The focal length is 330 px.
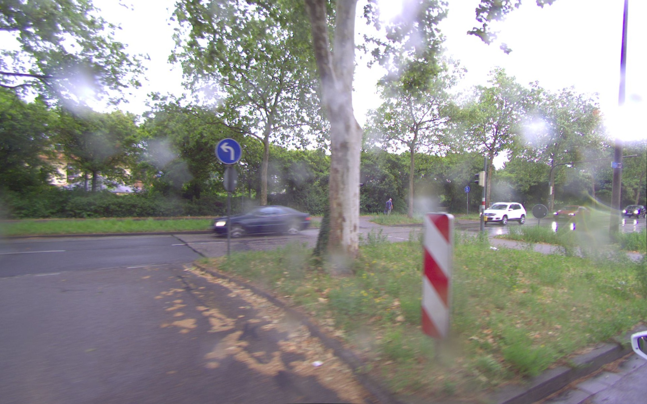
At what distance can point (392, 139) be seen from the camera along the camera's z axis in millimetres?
24667

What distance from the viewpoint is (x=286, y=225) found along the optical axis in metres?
15.4

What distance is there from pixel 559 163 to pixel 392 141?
3238 centimetres

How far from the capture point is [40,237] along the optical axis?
12.6 m

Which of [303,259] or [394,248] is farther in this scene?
[394,248]

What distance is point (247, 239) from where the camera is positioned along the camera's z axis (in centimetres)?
1291

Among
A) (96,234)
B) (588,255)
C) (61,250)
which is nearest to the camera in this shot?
(588,255)

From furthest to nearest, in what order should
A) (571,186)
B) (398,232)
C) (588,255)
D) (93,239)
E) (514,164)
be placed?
(571,186)
(514,164)
(398,232)
(93,239)
(588,255)

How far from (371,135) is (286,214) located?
11533 millimetres

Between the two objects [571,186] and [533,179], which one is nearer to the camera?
[533,179]

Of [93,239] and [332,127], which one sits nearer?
[332,127]

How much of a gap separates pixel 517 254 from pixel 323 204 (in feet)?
18.1

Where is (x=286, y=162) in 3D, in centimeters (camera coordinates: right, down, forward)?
(-304, -308, 2539)

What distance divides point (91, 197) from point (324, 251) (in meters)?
19.0

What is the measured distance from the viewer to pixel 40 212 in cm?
1813

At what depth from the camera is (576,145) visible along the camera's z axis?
36.5 meters

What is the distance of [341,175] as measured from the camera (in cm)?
618

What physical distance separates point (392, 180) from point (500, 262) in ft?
79.9

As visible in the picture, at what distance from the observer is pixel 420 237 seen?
272cm

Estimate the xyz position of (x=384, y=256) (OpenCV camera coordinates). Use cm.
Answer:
(145, 123, 819)

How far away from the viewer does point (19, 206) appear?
17832mm

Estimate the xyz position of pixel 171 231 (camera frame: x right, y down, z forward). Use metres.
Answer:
(-7.07, 1.18, 15.16)

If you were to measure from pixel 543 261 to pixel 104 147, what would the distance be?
24689 millimetres
